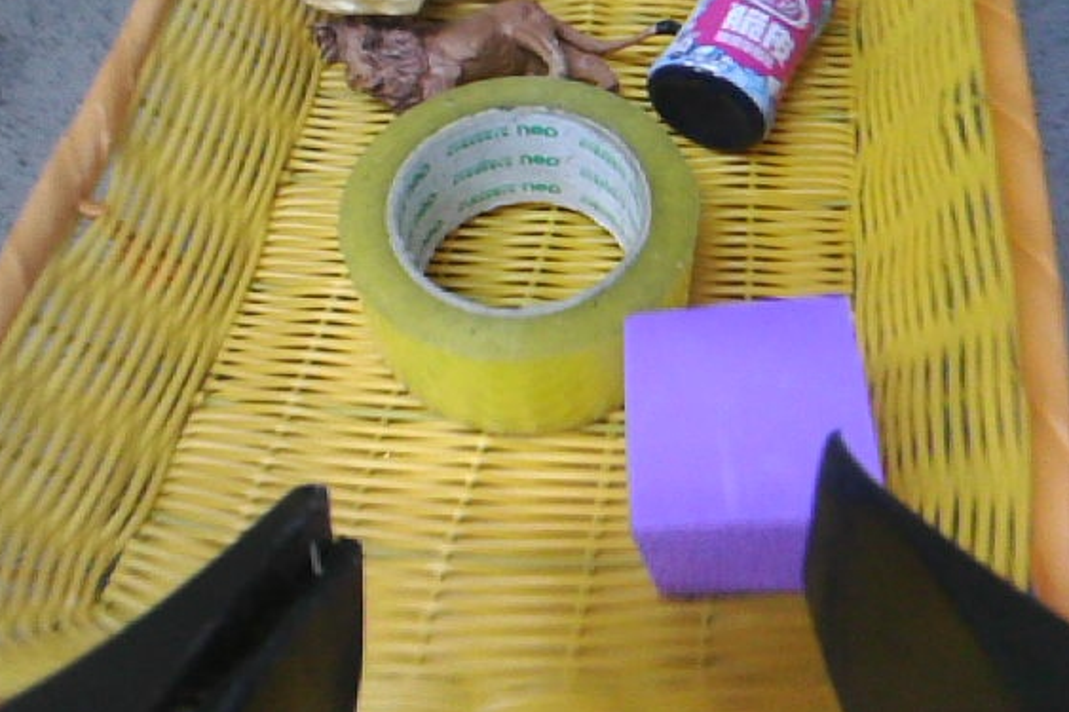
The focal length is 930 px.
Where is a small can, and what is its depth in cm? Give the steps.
Position in the image: (754, 27)
Edges: (699, 3), (804, 58)
Apparent span = sqrt((804 - 699)^2 + (58 - 3)^2) = 119 px
Physical span: about 4.2 cm
Depth = focal length * physical span / apparent span = 930 * 4.2 / 119 = 32.8 cm
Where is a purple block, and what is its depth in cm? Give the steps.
Position in the image: (749, 437)
Edges: (745, 302), (763, 592)
Apparent span = sqrt((763 - 745)^2 + (592 - 302)^2) = 291 px
Physical span: about 7.5 cm
Depth = focal length * physical span / apparent span = 930 * 7.5 / 291 = 24.0 cm
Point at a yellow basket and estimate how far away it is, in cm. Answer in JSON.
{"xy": [147, 352], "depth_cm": 29.6}
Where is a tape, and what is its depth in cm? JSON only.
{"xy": [523, 251], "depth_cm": 33.9}
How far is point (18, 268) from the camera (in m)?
0.270
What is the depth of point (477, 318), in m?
0.264
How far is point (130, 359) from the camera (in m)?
0.290
